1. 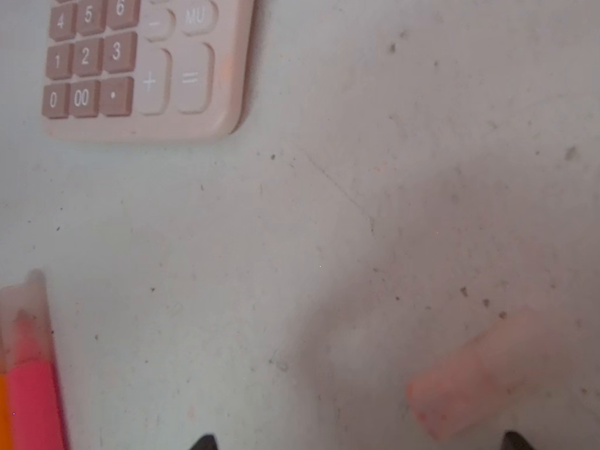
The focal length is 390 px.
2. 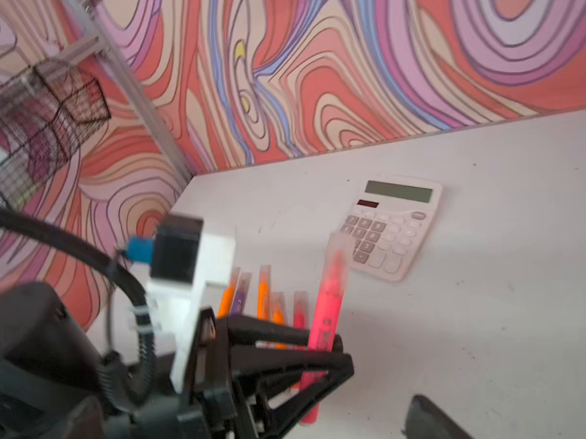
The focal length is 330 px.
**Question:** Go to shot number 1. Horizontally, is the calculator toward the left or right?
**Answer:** left

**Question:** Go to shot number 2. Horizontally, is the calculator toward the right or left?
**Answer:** right

